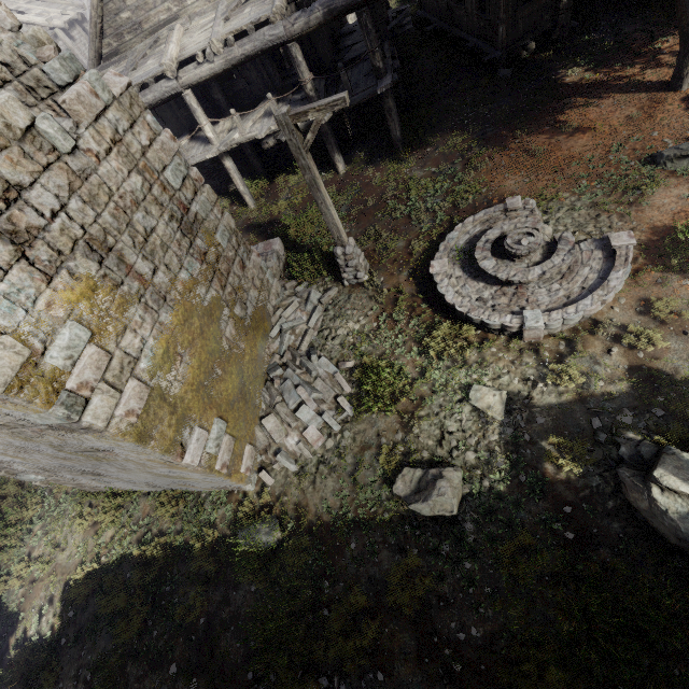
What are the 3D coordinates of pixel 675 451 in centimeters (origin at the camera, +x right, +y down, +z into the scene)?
(503, 163, 523)

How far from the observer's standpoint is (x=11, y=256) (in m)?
4.40

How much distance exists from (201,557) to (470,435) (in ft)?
21.8

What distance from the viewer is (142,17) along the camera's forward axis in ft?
41.1

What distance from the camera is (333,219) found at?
29.4ft

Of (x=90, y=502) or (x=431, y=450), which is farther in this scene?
(x=90, y=502)

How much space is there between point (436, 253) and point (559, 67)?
9.32m

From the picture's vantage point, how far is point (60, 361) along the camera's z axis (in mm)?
4727

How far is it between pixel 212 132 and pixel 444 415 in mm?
13249

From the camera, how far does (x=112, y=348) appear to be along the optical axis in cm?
550

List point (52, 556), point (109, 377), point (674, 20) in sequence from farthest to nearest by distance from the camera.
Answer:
point (674, 20) > point (52, 556) > point (109, 377)

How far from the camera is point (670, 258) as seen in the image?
7277 millimetres

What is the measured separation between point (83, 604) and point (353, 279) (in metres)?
11.0

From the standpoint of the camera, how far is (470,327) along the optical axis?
8070 mm

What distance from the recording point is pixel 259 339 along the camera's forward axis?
9484 millimetres

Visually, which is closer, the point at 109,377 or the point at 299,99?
the point at 109,377

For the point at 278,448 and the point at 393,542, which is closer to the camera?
the point at 393,542

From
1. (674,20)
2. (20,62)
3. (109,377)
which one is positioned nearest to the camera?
(109,377)

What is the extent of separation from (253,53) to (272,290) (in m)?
7.89

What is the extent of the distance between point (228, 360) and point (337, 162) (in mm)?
9734

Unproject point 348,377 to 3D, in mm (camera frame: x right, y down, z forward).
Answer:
(98, 850, 8922)

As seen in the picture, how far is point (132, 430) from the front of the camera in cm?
562

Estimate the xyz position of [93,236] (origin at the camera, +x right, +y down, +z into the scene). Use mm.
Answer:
(-3979, -1713, 5453)
